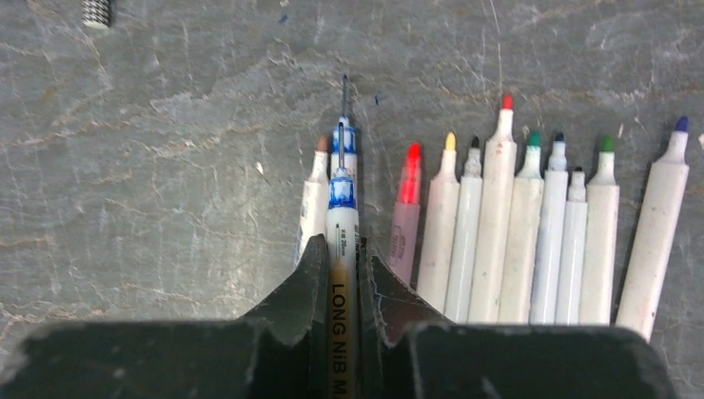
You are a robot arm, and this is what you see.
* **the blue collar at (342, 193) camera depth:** 13.8 centimetres
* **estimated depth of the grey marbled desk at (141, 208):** 19.5 centimetres
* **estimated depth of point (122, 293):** 19.8 centimetres
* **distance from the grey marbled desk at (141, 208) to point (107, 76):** 6.4 centimetres
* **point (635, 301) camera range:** 17.0 centimetres
